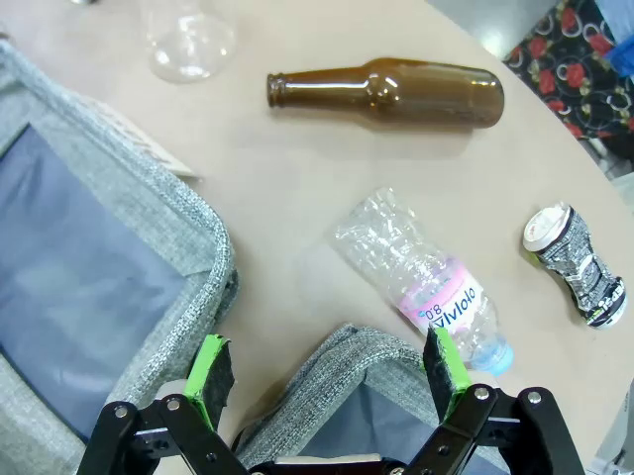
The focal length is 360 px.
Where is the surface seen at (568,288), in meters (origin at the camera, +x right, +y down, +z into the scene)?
(0.252, 0.043, 0.300)

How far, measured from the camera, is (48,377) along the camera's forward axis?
0.713 feet

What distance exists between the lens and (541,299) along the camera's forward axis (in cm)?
29.3

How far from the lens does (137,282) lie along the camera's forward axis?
240 millimetres

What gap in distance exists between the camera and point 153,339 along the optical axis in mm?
224

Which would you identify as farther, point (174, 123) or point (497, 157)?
point (497, 157)

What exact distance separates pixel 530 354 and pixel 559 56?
0.637 metres

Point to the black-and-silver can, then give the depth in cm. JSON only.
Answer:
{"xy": [578, 264], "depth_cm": 25.6}

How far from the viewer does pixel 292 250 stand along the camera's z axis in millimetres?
266

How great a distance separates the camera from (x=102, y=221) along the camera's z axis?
0.241 meters

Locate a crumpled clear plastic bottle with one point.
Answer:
(421, 273)

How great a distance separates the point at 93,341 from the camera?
0.229 metres

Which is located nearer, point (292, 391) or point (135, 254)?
point (292, 391)

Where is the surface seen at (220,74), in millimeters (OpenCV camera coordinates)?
(-83, -146, 276)

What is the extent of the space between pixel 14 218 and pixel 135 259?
131 mm

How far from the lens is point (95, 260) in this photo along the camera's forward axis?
0.779 feet

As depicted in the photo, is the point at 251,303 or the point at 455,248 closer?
the point at 251,303

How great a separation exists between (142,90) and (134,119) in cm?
2.8

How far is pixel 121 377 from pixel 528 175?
15.73 inches
